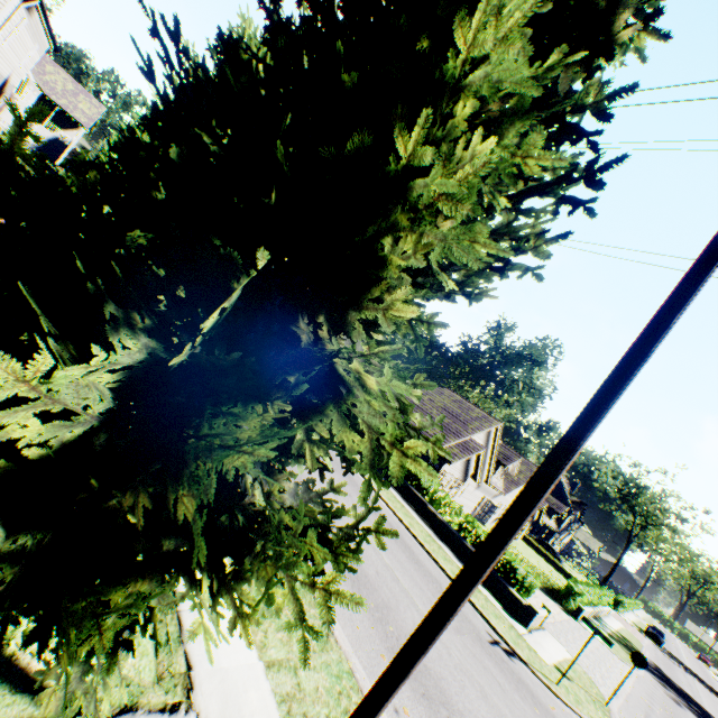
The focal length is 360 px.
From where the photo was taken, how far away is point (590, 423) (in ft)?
11.6

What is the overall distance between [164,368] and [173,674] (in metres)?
3.94

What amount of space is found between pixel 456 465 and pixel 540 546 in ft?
92.7

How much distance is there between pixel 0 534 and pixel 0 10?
22334mm

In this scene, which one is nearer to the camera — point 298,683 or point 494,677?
point 298,683

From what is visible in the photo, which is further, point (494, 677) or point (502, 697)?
point (494, 677)

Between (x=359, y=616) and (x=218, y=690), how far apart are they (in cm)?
424

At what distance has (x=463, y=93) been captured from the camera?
2.58 m

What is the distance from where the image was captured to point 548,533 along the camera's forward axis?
175 ft

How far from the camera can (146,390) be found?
2.88 m

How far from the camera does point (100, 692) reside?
365cm

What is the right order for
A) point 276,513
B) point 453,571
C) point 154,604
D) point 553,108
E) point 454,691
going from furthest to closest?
point 453,571
point 454,691
point 553,108
point 276,513
point 154,604

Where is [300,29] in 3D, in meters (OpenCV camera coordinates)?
(-1.24, -6.95, 7.58)

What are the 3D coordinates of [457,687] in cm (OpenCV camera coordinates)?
(222, 741, 810)

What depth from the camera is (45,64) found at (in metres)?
47.6

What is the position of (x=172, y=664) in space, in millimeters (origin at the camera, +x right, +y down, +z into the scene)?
(-2266, 3709, 4355)

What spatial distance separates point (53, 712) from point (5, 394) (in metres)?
2.56

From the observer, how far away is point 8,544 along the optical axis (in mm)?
2514

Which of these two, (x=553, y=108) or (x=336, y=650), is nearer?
(x=553, y=108)

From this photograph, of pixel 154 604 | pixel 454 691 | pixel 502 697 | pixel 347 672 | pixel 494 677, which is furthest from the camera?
pixel 494 677

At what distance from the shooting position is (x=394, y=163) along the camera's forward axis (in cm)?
256

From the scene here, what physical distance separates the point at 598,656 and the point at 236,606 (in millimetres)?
24931

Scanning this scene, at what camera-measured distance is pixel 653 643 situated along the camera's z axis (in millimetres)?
43344
